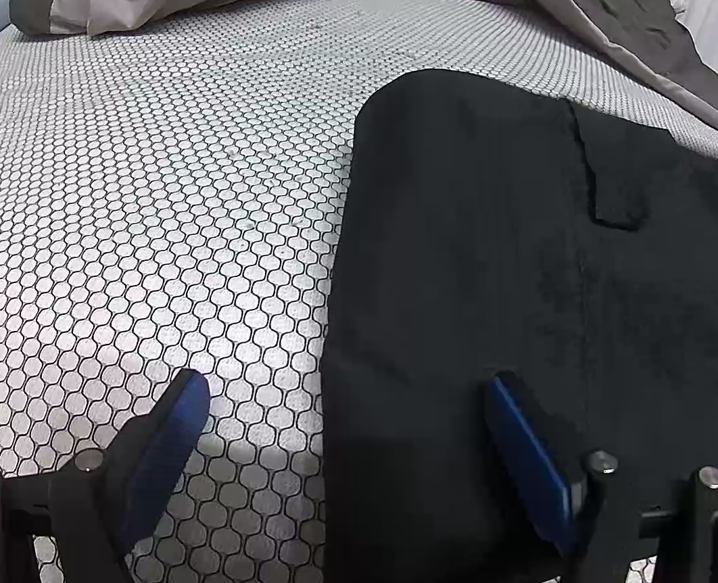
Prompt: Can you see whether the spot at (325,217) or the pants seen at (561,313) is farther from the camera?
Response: The spot at (325,217).

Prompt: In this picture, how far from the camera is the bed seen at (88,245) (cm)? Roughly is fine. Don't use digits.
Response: Eighteen centimetres.

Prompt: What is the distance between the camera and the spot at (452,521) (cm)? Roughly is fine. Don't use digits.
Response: Nine centimetres.

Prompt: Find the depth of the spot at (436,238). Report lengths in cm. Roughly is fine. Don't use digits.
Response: Fourteen centimetres.

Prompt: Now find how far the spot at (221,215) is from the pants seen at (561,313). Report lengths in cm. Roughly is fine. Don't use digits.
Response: Sixteen centimetres.

